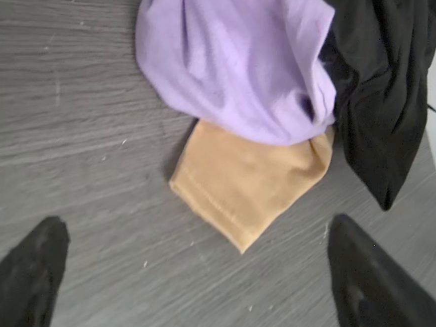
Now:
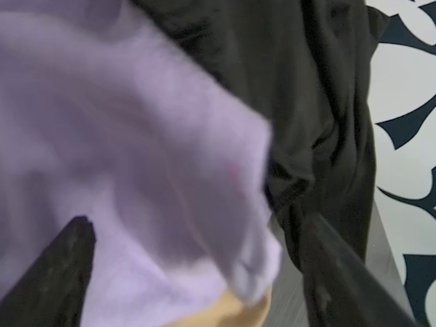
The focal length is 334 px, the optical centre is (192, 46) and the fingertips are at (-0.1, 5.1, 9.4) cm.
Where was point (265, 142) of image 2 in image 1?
[332, 15]
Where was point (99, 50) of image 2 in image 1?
out of view
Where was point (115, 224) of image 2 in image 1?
[246, 75]
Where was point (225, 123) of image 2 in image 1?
[313, 4]
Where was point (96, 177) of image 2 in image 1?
[242, 48]
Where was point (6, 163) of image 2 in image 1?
[212, 29]
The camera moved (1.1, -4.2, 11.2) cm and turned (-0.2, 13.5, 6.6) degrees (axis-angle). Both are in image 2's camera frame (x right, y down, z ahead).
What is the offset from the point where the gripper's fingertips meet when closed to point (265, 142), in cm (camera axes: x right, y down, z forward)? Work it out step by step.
Match in image 1: (332, 15)
Lens distortion: small, but non-square pixels can throw off triangulation
Depth by eye ≈ 7.6 cm
Right of the camera ≈ 1.7 cm
Down from the camera ≈ 2.0 cm
From the fingertips = (right, down, depth) − fingertips = (1.7, 2.0, 7.6) − (-0.1, 5.1, 9.4) = (1.8, -3.1, -1.8) cm
Between the fingers? no
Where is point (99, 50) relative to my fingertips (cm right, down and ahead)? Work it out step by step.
Match in image 1: out of view, so can't triangulate
Depth by eye ≈ 8.4 cm
Right of the camera = (x − centre x) × depth / focal length = (99 − 192) × 8.4 / 334 = -2.3 cm
Down from the camera = (y − centre y) × depth / focal length = (50 − 46) × 8.4 / 334 = 0.1 cm
From the fingertips = (right, down, depth) − fingertips = (-2.3, 0.1, 8.4) − (-0.1, 5.1, 9.4) = (-2.2, -5.0, -1.0) cm
Between the fingers? no
